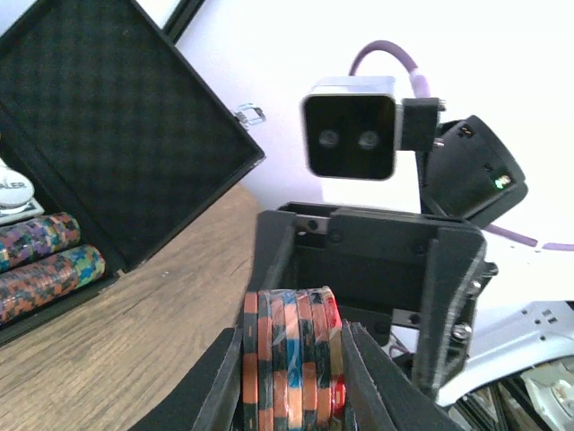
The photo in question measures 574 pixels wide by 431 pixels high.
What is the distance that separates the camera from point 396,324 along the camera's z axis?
184 mm

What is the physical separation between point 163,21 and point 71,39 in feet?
1.352

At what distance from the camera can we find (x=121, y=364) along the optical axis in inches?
14.10

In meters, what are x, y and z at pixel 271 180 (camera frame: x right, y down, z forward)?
(-0.044, -0.086, 0.804)

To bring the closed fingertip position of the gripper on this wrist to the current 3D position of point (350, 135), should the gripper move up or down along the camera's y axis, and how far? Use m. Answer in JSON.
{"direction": "up", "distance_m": 0.072}

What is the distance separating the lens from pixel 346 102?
0.491ft

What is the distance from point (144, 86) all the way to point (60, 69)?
104 mm

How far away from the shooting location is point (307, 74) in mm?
716

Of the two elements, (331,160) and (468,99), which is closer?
(331,160)

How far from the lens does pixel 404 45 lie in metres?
0.647

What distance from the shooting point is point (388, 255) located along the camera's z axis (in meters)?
0.168

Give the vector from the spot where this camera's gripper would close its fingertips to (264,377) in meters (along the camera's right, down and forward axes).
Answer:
(-0.005, -0.005, -0.031)

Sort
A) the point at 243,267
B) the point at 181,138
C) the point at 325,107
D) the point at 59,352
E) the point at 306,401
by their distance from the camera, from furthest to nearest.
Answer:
1. the point at 243,267
2. the point at 181,138
3. the point at 59,352
4. the point at 325,107
5. the point at 306,401

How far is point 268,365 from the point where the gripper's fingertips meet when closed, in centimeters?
2.7

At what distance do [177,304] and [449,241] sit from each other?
38.8cm

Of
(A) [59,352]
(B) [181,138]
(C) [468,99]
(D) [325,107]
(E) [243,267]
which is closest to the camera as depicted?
(D) [325,107]

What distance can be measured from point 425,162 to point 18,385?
1.197 ft

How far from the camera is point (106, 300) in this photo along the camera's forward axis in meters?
0.388

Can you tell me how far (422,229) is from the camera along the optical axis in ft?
0.524

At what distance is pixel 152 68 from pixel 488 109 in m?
0.571

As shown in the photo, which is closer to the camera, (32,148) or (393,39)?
(32,148)

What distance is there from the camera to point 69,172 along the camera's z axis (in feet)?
1.311

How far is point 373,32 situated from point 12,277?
0.667 m

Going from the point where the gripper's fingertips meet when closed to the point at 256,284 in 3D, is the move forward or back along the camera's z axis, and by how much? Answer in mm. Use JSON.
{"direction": "forward", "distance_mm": 42}

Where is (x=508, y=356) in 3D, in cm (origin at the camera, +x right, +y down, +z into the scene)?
(26.0, 16.5, 41.4)

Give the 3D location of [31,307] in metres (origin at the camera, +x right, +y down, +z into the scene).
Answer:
(-0.226, 0.078, 0.304)
